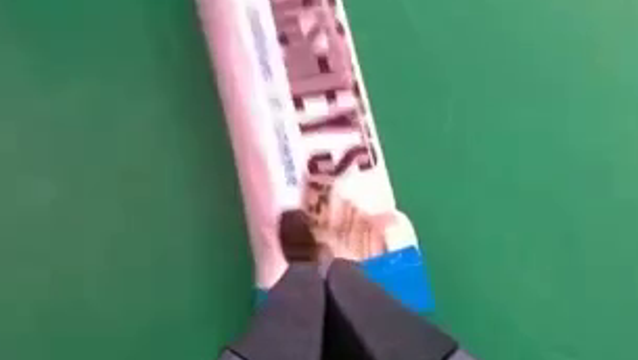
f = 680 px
the point at <36, 164> camera distance - 5.2 in
the point at <145, 342> camera range - 5.1 in
the point at <199, 335> camera range - 5.2 in
distance from camera to the point at <300, 193> - 5.0 in
the point at <139, 42> z distance from camera - 5.5 in
the point at <302, 93> z distance from camera - 5.1 in
the point at <199, 335> → the point at <300, 193> length - 1.4 in
depth at the point at <237, 80> - 5.1 in
